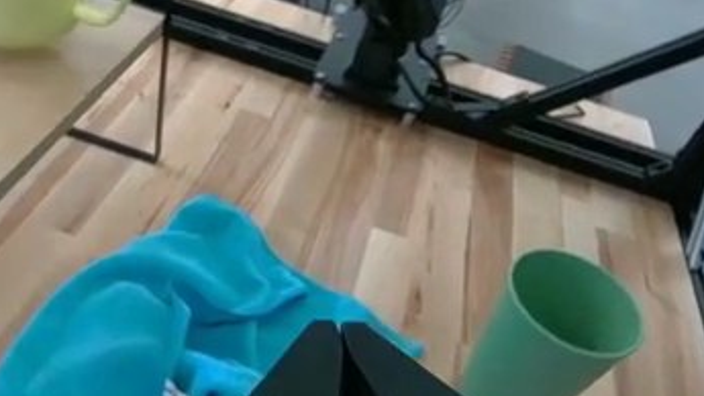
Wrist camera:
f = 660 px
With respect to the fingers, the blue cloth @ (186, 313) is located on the left.
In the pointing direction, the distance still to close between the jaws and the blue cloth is eleven inches.
